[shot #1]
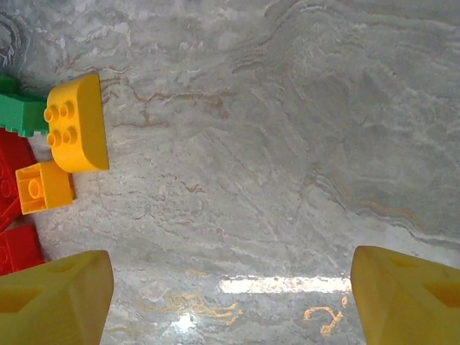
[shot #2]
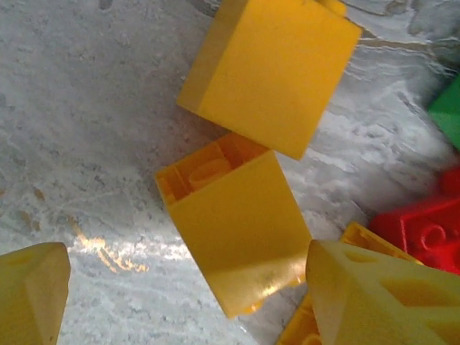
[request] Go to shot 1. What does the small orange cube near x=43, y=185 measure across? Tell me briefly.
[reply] Side to side, the width of the small orange cube near x=43, y=185 is about 1.5 inches.
